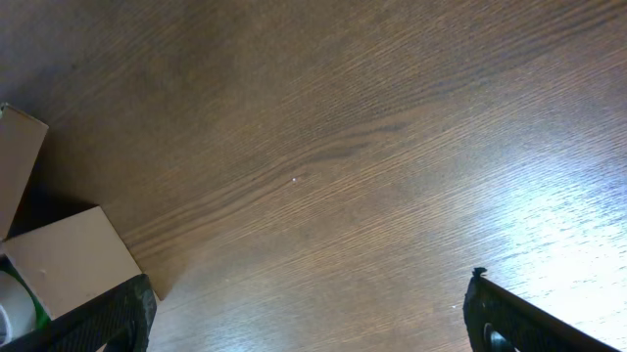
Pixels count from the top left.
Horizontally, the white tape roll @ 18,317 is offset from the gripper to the left.
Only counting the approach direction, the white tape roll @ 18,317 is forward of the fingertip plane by 16.3 centimeters.
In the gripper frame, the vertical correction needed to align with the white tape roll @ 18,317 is 20.0 centimeters down.
